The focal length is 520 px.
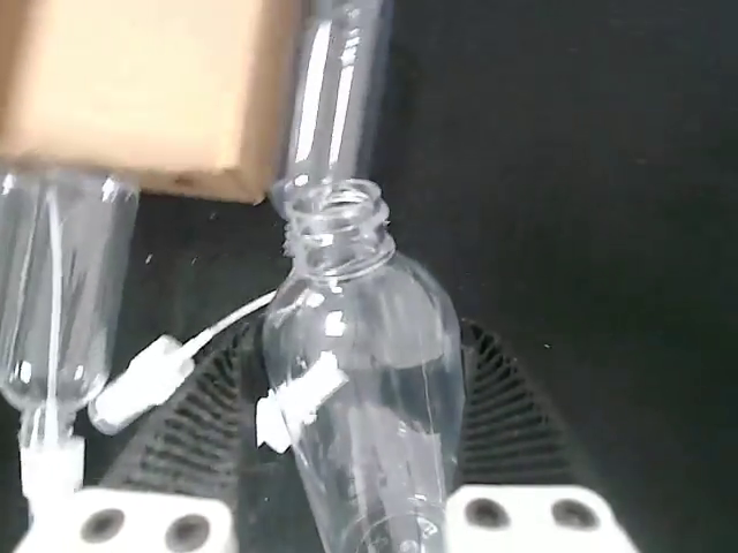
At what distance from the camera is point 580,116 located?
23.7 cm

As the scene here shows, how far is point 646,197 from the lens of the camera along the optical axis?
0.232 meters

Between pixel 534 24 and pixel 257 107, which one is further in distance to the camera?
pixel 534 24

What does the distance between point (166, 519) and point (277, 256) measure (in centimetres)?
16.3

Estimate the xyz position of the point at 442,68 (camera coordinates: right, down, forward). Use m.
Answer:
(0.036, -0.093, 0.241)

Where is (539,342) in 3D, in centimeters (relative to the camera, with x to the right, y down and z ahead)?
(7.6, 3.1, 22.6)

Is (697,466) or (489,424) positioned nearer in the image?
(489,424)

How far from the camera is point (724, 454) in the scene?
219mm

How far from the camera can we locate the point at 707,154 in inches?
9.19

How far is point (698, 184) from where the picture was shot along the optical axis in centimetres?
23.2

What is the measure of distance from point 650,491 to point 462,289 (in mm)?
113

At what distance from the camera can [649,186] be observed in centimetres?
23.3

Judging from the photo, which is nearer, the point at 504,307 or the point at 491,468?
the point at 491,468

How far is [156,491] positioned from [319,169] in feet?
0.473

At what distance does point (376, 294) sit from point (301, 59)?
13.1cm

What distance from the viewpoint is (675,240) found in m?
0.230

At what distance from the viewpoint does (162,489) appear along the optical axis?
84mm

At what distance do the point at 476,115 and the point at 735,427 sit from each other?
17.3 cm

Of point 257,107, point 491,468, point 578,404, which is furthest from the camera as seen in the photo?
point 578,404

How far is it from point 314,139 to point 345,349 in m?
0.111

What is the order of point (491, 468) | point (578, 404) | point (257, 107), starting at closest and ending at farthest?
point (491, 468) < point (257, 107) < point (578, 404)

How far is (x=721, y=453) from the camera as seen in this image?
0.219 meters

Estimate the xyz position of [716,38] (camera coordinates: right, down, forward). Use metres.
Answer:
(0.162, -0.106, 0.239)
